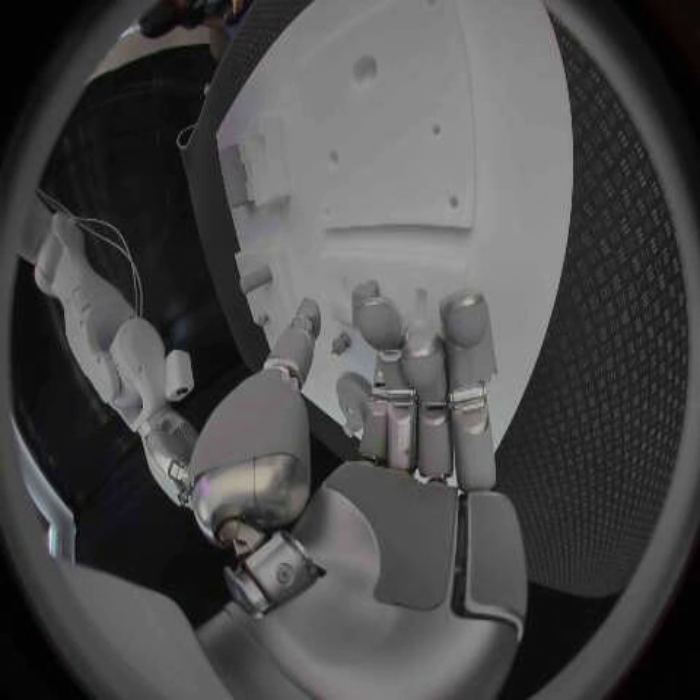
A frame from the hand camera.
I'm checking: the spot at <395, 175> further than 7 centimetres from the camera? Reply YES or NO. YES.
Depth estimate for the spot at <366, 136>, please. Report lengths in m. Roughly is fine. 0.09 metres or so.
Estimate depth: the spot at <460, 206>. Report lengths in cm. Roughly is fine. The spot at <460, 206> sits about 8 centimetres away.
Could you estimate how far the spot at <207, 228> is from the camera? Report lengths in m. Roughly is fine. Approximately 0.37 metres.
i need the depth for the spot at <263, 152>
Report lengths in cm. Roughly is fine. 14 centimetres, roughly.
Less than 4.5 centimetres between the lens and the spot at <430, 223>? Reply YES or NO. NO.
